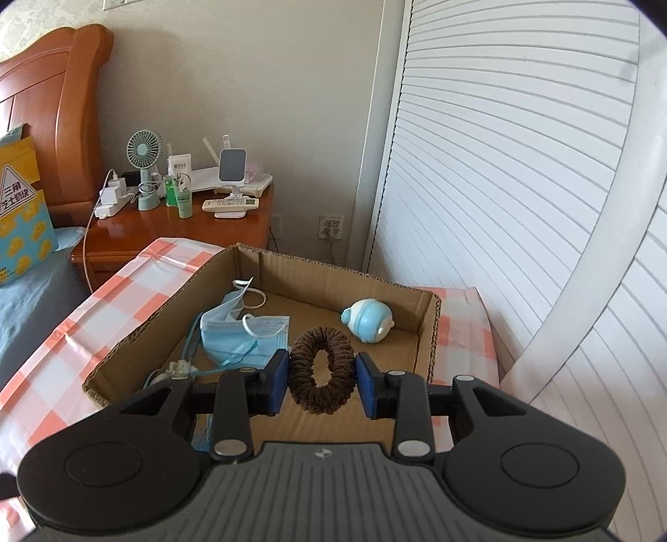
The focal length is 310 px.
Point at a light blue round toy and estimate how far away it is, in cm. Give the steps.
Location: (368, 320)
Edge pixels: (353, 303), (385, 335)
Size in the image = √((385 − 353)² + (335 − 303)²) = 45 px
Physical size ≈ 4.8 cm
Distance = focal length × physical size / size in the image = 310 × 4.8 / 45 = 33.1 cm
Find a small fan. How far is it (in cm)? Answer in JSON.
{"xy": [144, 152], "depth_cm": 64.7}
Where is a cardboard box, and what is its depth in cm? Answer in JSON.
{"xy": [430, 334], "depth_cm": 29.1}
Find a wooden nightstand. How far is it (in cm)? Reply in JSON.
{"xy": [175, 227], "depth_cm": 65.2}
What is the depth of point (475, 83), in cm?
39.6
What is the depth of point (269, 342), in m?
0.29
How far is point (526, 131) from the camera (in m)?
0.31
